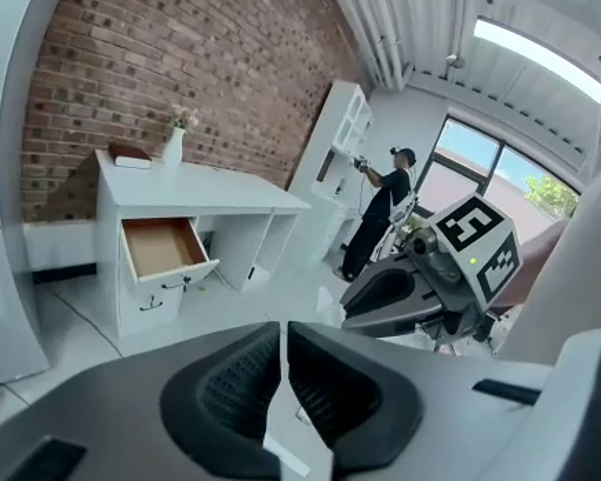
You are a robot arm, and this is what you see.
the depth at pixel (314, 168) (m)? Maybe 2.316 m.
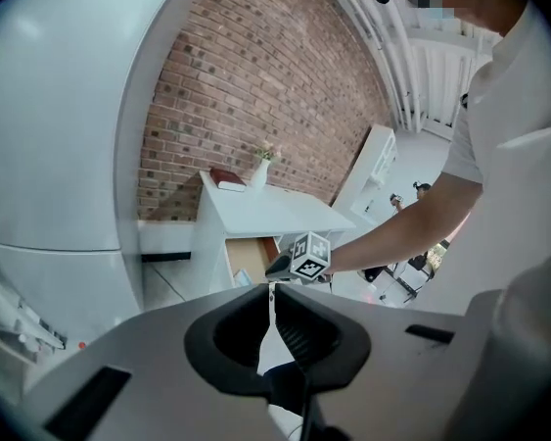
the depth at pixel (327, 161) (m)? Maybe 1.720 m.
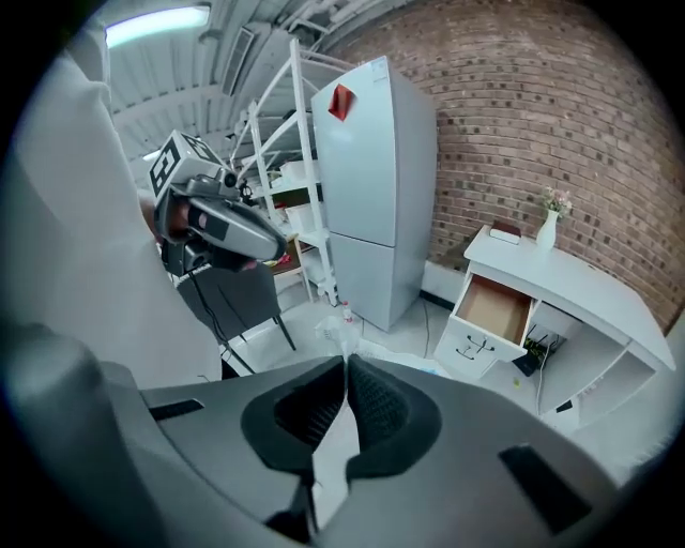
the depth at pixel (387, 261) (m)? Maybe 0.911 m.
